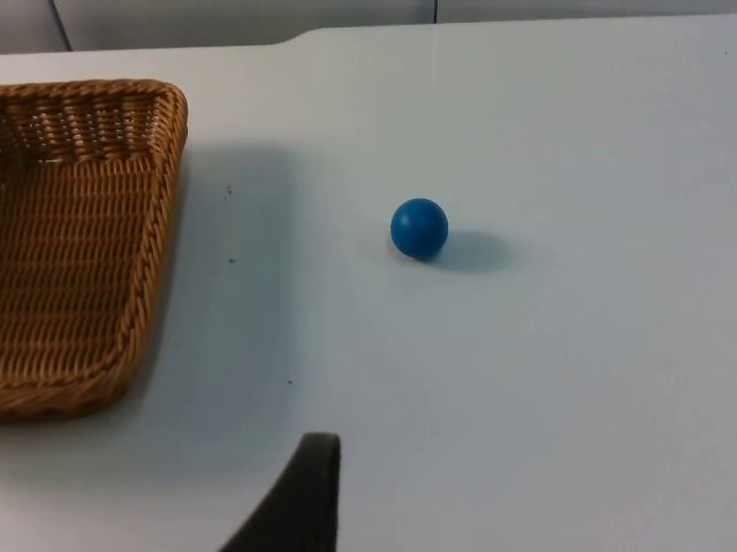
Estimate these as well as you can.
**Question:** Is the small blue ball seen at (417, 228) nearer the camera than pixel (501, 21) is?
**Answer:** Yep

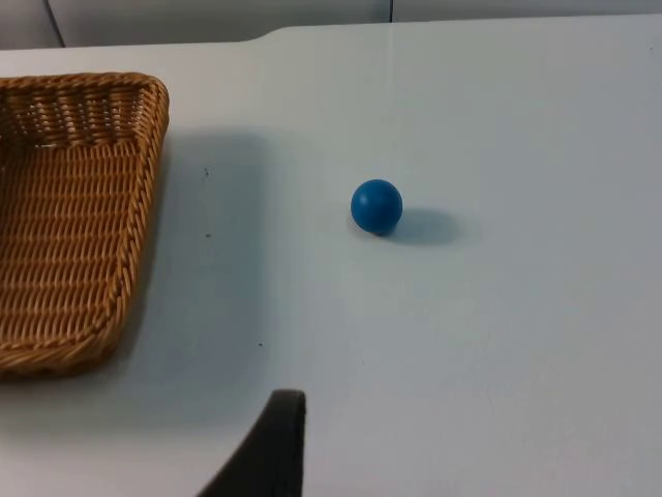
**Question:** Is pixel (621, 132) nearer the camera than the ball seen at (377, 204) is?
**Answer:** Nope

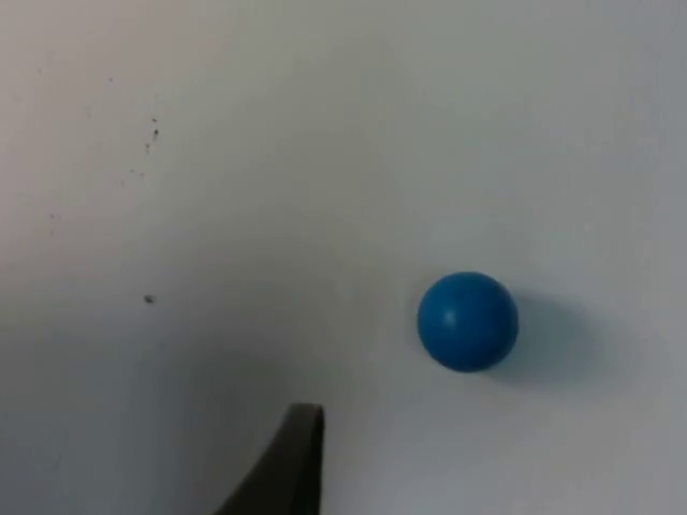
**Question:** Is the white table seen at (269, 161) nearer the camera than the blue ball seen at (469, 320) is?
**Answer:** Nope

